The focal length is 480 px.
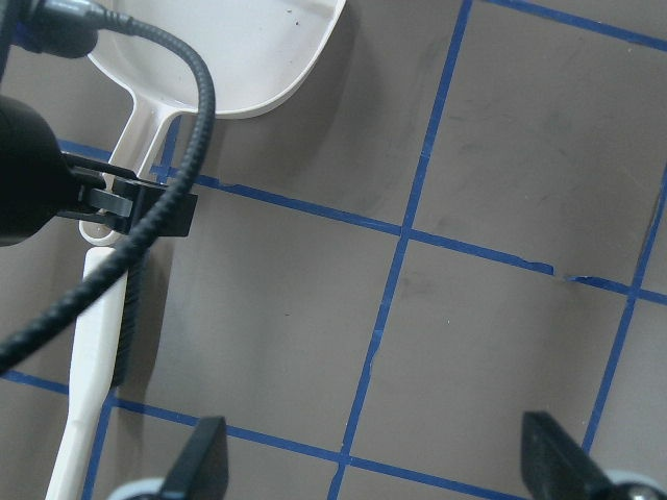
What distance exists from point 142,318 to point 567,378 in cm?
43.5

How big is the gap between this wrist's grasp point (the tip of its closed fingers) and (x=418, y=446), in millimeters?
372

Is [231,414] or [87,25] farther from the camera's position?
[231,414]

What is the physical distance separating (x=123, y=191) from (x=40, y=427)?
36.4 centimetres

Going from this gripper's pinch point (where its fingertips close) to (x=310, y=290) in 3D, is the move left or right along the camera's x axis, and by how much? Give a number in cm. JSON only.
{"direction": "left", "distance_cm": 3.7}

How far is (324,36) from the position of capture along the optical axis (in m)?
0.441

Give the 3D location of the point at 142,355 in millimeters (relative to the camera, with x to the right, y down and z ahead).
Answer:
(-194, 105, 488)

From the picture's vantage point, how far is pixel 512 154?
479 mm

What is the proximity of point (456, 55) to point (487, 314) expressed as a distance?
0.258 m

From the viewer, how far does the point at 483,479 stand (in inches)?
19.65

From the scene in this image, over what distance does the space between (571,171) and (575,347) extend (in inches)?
7.01

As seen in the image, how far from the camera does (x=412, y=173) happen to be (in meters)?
0.479

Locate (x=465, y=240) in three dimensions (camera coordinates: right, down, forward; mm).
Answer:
(130, -11, 484)

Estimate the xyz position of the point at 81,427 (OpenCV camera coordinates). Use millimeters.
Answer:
(-221, 154, 421)

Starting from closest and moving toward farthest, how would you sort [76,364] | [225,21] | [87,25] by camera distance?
[87,25] < [76,364] < [225,21]

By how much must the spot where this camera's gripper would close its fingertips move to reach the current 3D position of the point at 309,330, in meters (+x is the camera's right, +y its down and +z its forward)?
(-0.038, 0.022, 0.328)

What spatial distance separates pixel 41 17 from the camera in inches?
9.08

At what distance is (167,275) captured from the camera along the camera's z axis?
1.585 ft

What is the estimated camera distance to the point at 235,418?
1.617ft

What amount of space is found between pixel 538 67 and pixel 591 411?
353 millimetres

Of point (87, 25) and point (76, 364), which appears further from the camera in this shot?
point (76, 364)

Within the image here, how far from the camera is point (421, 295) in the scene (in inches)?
19.17

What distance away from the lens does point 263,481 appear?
0.497 m

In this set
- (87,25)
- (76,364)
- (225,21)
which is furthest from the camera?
(225,21)

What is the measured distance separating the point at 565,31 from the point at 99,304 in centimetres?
50.8

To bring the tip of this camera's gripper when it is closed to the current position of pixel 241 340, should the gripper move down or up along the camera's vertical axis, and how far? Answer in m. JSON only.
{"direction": "down", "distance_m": 0.032}
